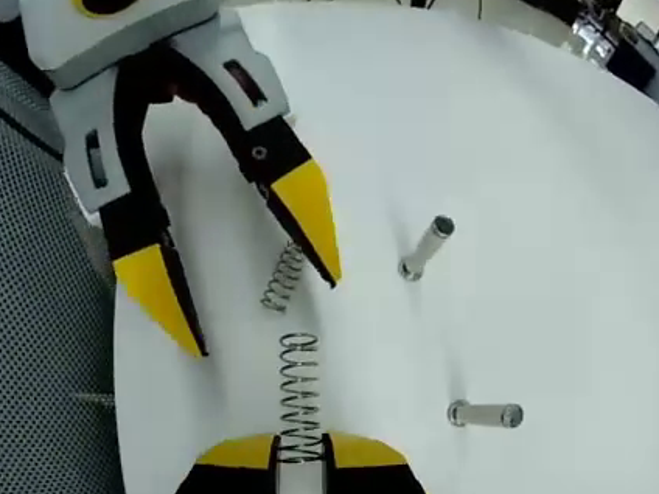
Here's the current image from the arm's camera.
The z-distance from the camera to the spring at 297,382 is 17 cm.
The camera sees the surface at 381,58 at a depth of 32 cm.
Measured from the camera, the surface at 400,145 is 26 cm away.
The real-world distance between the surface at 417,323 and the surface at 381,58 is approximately 29 cm.
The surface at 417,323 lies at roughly 19 cm from the camera.
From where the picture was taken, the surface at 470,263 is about 21 cm away.
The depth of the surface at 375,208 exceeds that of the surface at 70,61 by 15 cm.
